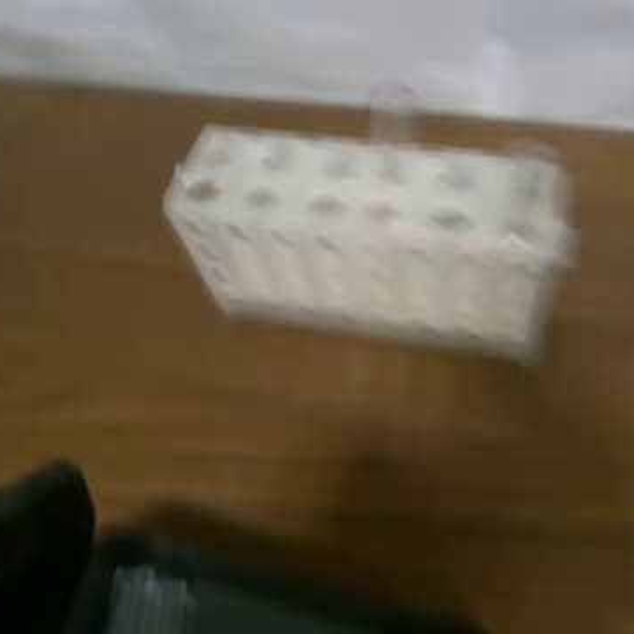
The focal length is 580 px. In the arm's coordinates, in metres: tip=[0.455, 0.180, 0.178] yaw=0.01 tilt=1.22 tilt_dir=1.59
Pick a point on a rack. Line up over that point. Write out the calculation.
Rack: at (370, 238)
Where the gripper would land: below the picture
Gap right in the picture ~ -0.015 m
Gap up in the picture ~ 0.155 m
Picture right, in the arm's axes = (cos(yaw), sin(yaw)) = (cos(0.01), sin(0.01)) = (1.000, 0.010)
Picture up, in the arm's axes = (-sin(yaw), cos(yaw)) = (-0.010, 1.000)
Move = gap right * picture right + gap up * picture up = -0.015 * (1.000, 0.010) + 0.155 * (-0.010, 1.000) = (-0.017, 0.155) m
Goal = tip + move = (0.455, 0.180) + (-0.017, 0.155) = (0.438, 0.335) m
Length of the move = sqrt((-0.017)**2 + 0.155**2) = 0.156 m
Lined up already (within 0.02 m)? 0.156 >= 0.02, so no
